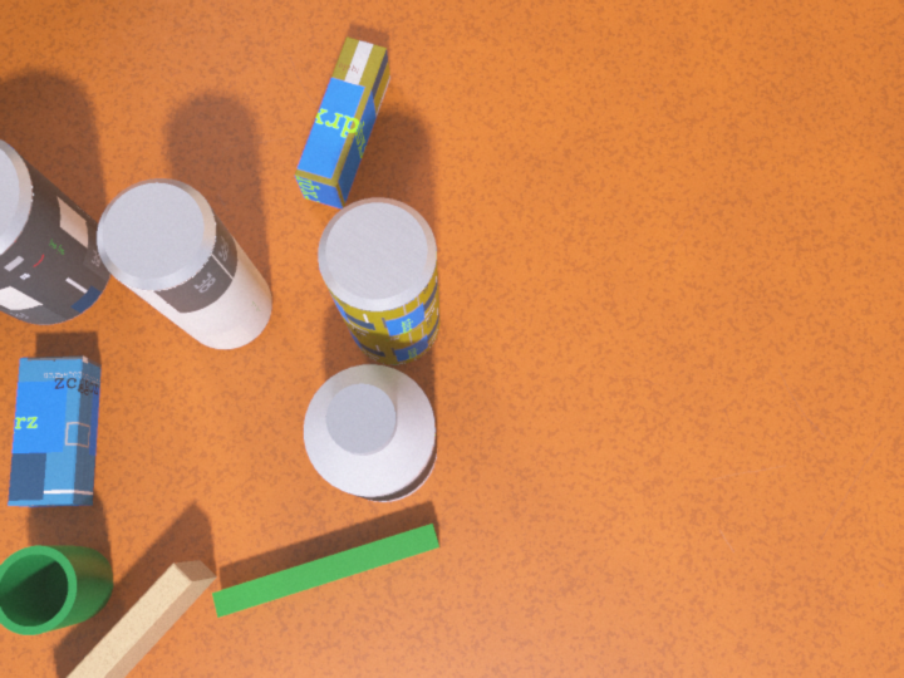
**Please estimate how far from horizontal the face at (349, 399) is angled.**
roughly 0°

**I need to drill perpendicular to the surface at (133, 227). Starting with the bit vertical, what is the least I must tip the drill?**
roughly 0°

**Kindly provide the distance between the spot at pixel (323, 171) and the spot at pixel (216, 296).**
roughly 114 millimetres

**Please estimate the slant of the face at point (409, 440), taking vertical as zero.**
roughly 35°

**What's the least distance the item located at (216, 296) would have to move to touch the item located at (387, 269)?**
roughly 47 millimetres

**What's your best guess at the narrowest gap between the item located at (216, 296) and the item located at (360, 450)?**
roughly 67 millimetres

